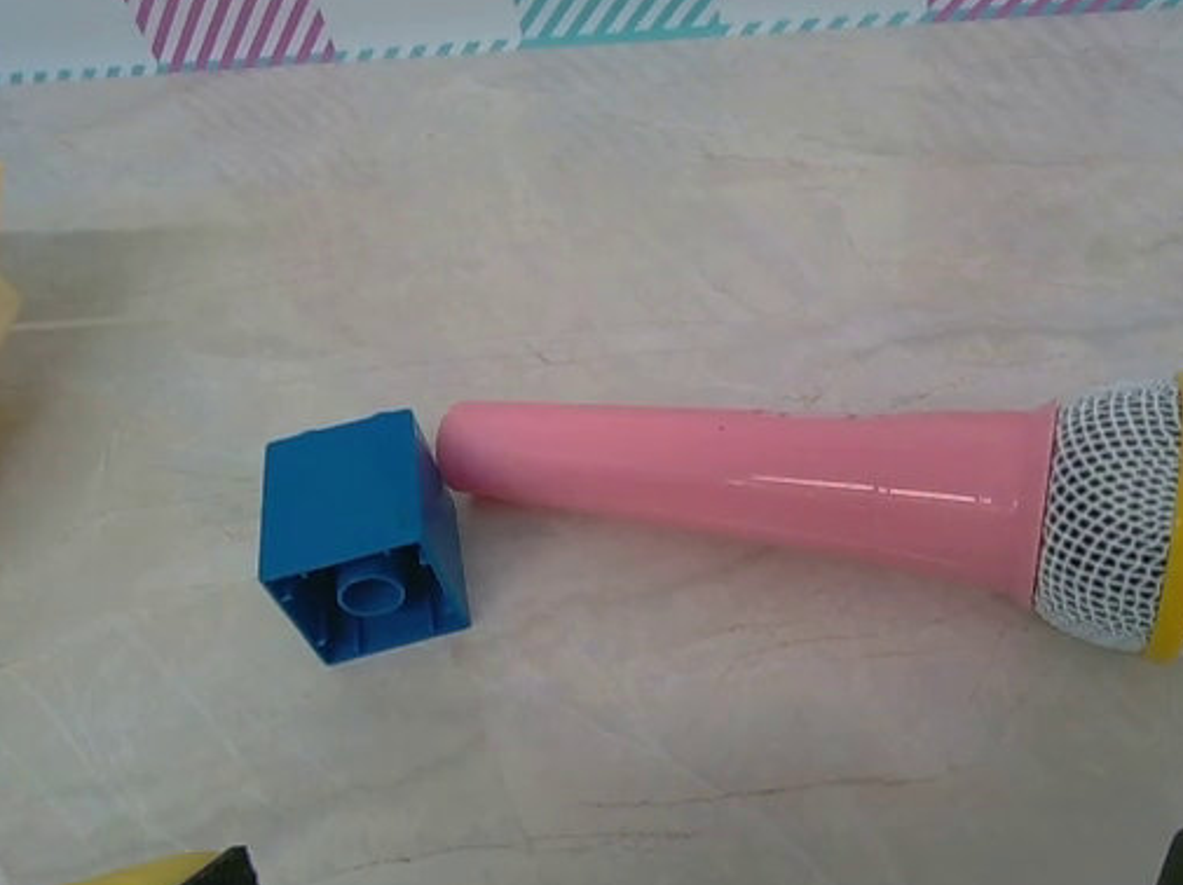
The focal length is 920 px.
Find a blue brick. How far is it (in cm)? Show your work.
Position in the image: (364, 532)
Edges: (327, 428), (385, 650)
Apparent size = √((385 - 327)² + (650 - 428)²) = 229 px
True size ≈ 4.8 cm
Depth = focal length × true size / apparent size = 920 × 4.8 / 229 = 19.3 cm
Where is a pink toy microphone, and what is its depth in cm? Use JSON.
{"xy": [853, 490], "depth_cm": 17.7}
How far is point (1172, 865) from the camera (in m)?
0.09
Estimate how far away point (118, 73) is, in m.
0.42
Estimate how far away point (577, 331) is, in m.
0.26
